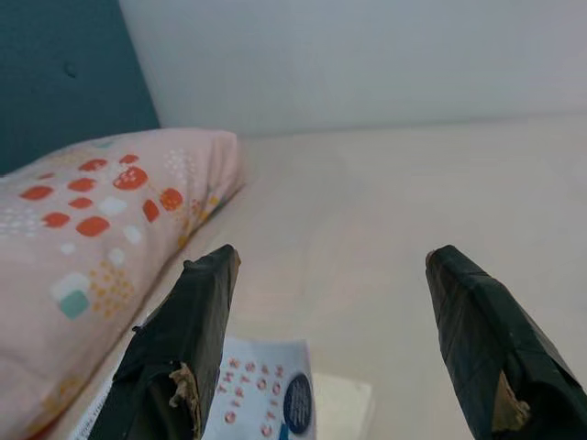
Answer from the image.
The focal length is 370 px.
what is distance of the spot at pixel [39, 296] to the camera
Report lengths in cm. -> 30 centimeters
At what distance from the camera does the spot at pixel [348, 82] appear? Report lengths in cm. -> 81 centimeters
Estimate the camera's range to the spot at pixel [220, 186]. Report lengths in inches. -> 23 inches
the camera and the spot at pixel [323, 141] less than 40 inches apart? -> yes
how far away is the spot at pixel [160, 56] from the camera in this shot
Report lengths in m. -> 0.89 meters
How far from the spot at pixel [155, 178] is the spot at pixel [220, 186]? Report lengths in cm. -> 12 centimeters
